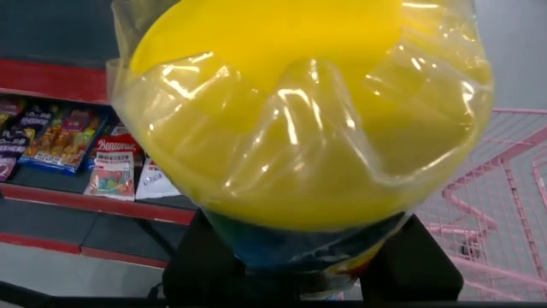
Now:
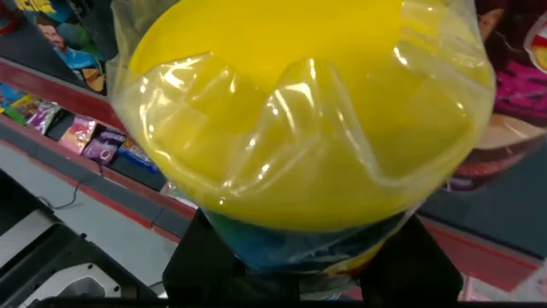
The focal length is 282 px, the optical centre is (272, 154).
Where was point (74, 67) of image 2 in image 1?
out of view
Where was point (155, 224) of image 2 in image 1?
[85, 246]
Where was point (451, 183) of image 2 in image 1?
hidden
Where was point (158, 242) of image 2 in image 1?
[91, 266]
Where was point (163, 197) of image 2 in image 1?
[88, 198]
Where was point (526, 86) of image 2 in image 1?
out of view
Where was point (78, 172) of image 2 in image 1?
out of view
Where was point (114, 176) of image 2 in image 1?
[18, 193]
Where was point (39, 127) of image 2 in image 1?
out of view
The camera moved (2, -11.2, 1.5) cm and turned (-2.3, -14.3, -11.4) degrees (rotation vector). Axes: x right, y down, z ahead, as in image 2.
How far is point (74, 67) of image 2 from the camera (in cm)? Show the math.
Same point in image 1: out of view, so can't triangulate
Estimated depth ≈ 33.7 cm
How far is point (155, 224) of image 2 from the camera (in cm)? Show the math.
Same point in image 1: (85, 246)
Lens distortion: small
With the camera's turn undone = (85, 246) rotated by (2.3, 14.3, 11.4) degrees = (163, 196)
Disparity in y = 196 - 224 = -28 px
Pixels from centre = 196 - 154 = 42 px
Depth = (focal length × move down - pixels from centre × move ahead) / disparity = (282 × (-11.2) - 42 × 1.5) / (-28) = (-3158.4 - 63) / (-28) = -3221.4 / (-28) = 115.0 cm
